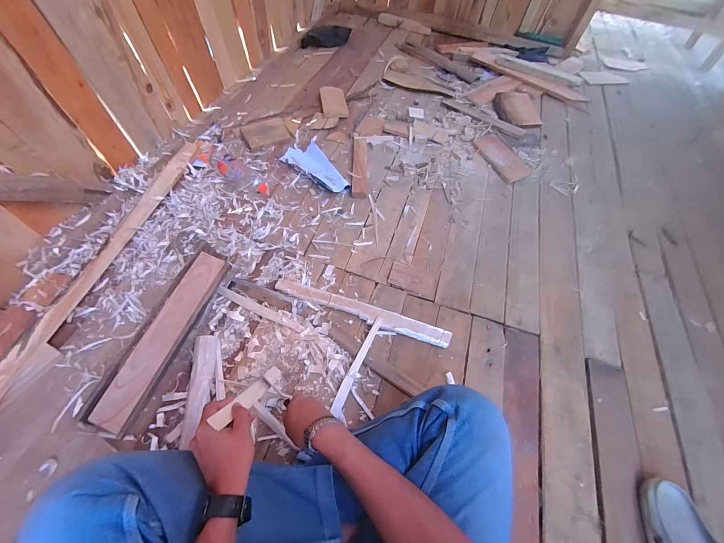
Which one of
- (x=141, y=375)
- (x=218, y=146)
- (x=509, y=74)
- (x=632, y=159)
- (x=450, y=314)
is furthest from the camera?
(x=509, y=74)

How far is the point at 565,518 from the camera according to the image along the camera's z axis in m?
0.58

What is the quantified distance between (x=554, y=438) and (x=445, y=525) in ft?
1.39

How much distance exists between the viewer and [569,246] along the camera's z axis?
3.127 feet

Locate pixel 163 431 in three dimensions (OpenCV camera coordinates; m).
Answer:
(-0.384, 0.311, 0.592)

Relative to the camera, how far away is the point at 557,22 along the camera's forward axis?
1.60m

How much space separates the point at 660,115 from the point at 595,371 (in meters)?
1.44

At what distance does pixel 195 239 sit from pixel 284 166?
0.39 metres

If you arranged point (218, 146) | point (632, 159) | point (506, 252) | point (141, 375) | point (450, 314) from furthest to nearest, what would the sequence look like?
point (632, 159), point (218, 146), point (506, 252), point (450, 314), point (141, 375)

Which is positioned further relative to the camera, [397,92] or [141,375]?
[397,92]

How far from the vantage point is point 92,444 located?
0.57m

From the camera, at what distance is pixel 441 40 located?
5.425 ft

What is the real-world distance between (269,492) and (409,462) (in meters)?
0.21

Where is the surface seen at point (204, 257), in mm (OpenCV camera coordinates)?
(-375, -35, 727)

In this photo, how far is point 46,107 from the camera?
26.80 inches

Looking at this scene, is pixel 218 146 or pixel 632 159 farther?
pixel 632 159

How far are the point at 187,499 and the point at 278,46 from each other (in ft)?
5.57

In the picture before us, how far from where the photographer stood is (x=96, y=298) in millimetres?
712

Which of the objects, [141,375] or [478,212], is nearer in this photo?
[141,375]

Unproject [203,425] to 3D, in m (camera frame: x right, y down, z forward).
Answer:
(-0.217, 0.211, 0.418)

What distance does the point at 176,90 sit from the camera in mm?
986

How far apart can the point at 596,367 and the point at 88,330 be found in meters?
1.18

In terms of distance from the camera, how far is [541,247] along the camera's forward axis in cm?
94.3
